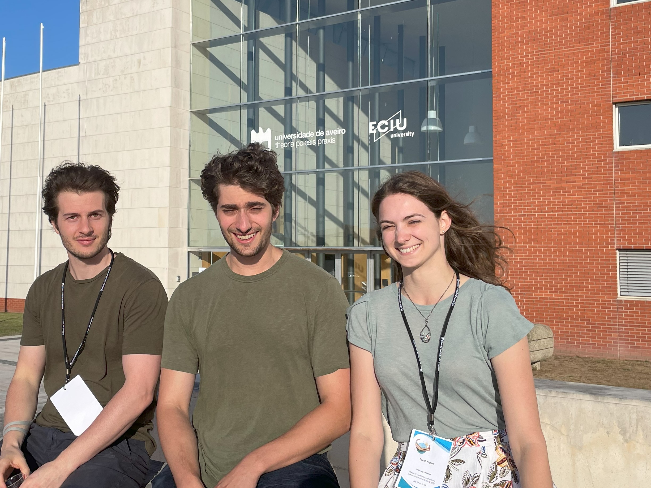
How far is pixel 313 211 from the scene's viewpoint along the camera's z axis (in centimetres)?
1942

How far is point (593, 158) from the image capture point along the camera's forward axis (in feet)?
50.7

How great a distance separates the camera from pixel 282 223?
1984 cm

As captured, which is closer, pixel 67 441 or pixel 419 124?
pixel 67 441

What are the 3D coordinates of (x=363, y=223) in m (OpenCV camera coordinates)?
(0.97, -0.55, 18.61)

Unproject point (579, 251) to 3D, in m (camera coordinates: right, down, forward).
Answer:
(5.35, 0.16, 15.56)

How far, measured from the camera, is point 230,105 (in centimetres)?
2149

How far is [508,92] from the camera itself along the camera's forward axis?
16347 millimetres

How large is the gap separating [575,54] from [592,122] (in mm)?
1571

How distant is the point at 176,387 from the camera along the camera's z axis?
2812 millimetres

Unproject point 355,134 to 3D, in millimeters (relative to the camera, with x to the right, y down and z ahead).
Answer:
(775, -2899, 18900)

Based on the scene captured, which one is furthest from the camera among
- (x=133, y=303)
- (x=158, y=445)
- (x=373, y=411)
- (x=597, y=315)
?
(x=597, y=315)

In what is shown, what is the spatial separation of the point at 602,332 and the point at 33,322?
14.1m

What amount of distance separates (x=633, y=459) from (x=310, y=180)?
15712 millimetres

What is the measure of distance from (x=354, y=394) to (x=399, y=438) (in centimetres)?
22

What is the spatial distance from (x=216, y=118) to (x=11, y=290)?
11.5m

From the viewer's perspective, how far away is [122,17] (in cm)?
2257

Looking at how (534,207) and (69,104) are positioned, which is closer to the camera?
(534,207)

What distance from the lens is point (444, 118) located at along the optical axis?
17573 millimetres

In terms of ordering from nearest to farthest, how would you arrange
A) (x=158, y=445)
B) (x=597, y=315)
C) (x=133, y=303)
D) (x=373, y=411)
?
1. (x=373, y=411)
2. (x=133, y=303)
3. (x=158, y=445)
4. (x=597, y=315)

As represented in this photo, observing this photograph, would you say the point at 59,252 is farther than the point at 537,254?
Yes

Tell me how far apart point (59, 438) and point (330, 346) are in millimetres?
1301

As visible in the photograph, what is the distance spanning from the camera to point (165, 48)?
2158cm
